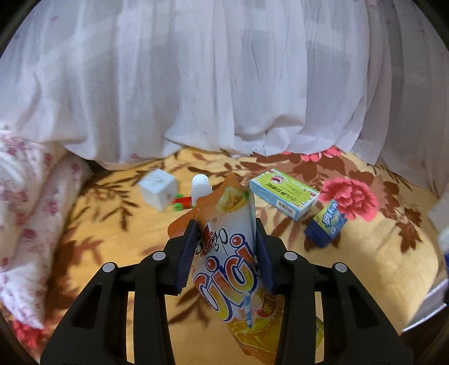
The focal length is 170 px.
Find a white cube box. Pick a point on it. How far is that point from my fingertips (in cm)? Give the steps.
Where the fingertips would meet: at (225, 227), depth ≈ 13.1 cm
White cube box: at (158, 188), depth ≈ 33.5 cm
Forward = object depth − fingertip depth = 33.5 − 13.1 = 20.4 cm
Right of the fingertips ≈ -13.6 cm
Down from the fingertips ≈ -2.3 cm
Distance = √(forward² + right² + down²) = √(20.4² + (-13.6)² + (-2.3)²) = 24.6 cm
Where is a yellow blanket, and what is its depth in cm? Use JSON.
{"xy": [112, 225], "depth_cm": 30.9}
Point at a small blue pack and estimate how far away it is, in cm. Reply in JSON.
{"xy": [327, 222], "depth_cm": 26.0}
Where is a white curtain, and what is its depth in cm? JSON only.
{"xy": [224, 84], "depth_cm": 38.5}
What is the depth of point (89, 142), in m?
0.340
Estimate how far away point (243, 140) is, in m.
0.521
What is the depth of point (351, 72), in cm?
40.3
